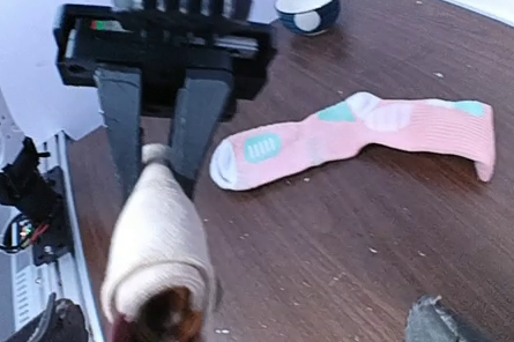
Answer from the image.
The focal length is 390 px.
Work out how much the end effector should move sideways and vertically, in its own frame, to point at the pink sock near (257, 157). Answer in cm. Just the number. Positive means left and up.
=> (-2, -15)
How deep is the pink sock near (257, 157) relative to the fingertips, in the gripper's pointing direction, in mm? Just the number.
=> 358
